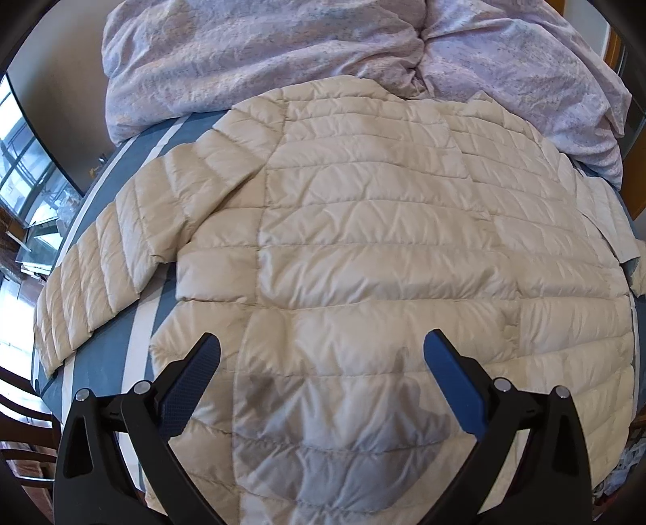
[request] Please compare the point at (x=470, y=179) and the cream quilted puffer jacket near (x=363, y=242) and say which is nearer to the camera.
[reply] the cream quilted puffer jacket near (x=363, y=242)
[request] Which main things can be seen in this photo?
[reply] A cream quilted jacket, a pale purple blanket, a striped surface, part of a wooden chair, a window and two black gripper jaws.
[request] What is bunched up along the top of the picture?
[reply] a pale purple mottled blanket
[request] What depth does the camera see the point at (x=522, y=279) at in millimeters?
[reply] approximately 150 millimetres
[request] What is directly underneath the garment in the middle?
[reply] a blue and white striped surface
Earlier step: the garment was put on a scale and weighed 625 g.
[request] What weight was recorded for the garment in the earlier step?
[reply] The garment weighed 625 g.
